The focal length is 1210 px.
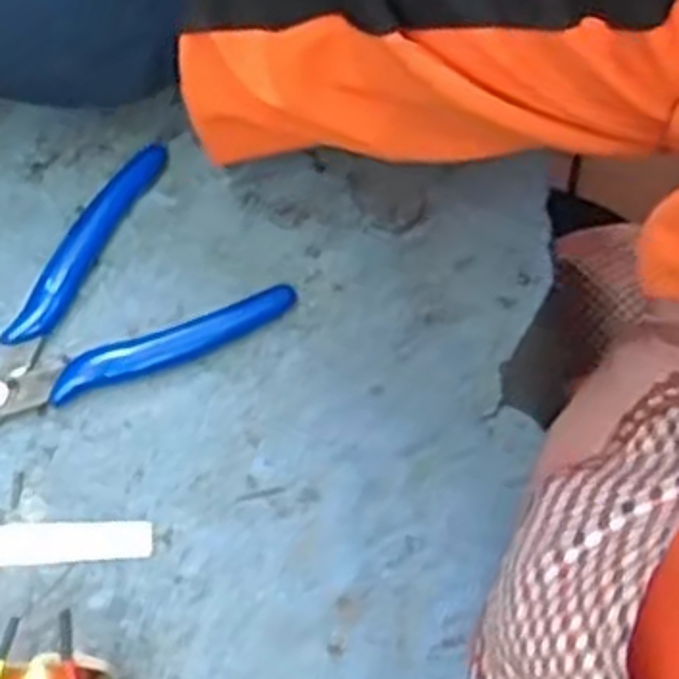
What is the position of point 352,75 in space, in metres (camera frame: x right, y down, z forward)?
(0.003, -0.075, 0.343)

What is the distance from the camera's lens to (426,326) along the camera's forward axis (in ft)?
1.448

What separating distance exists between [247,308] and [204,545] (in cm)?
8.3

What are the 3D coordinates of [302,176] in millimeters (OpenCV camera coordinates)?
(-14, -62, 456)

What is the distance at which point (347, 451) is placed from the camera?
424 mm

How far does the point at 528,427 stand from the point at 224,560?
0.114m

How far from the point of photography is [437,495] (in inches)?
16.53

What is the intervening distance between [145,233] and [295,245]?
2.20 inches

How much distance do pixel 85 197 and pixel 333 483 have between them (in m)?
0.141

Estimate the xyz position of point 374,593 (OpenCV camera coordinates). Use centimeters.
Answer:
(1.1, 8.3, 40.6)

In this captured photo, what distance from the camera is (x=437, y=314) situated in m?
0.443

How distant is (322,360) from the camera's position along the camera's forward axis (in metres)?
0.434

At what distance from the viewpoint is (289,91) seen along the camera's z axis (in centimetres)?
35.3

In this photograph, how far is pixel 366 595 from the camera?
406 millimetres

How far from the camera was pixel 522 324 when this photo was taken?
44.4 cm

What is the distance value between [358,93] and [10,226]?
157 mm

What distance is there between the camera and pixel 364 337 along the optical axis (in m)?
0.439
